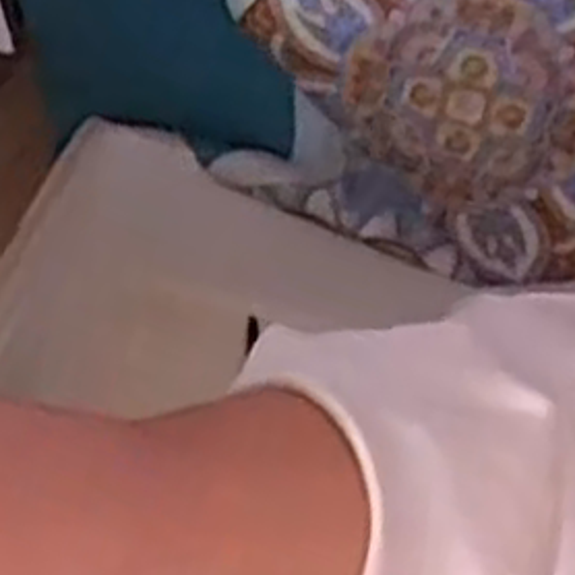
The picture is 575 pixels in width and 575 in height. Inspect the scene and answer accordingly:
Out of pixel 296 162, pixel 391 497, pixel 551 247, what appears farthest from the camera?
pixel 296 162

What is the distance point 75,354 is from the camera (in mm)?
1172

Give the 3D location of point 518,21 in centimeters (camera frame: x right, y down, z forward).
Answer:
(13.2, -15.3, 86.1)

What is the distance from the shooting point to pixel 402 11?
87.0cm

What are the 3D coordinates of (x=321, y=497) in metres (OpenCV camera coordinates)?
(0.006, 0.038, 0.267)

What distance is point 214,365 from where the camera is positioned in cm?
119.8

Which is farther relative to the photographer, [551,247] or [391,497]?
[551,247]

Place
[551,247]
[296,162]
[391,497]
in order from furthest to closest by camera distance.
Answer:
1. [296,162]
2. [551,247]
3. [391,497]

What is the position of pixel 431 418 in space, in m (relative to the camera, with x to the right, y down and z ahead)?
(0.029, 0.027, 0.299)

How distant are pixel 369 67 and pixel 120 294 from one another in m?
0.325

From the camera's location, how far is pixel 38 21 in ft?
3.274

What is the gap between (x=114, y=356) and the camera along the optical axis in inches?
46.54

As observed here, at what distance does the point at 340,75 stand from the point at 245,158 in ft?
0.553

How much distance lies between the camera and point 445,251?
39.36 inches

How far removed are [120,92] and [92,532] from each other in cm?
84.5

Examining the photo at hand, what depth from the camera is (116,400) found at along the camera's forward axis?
1.212 meters

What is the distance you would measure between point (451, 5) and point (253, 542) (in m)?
0.659

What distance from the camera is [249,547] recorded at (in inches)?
9.63

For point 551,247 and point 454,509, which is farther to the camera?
point 551,247

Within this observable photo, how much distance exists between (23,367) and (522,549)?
2.962 feet

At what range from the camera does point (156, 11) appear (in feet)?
3.166

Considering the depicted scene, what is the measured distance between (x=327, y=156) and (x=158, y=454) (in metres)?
0.795
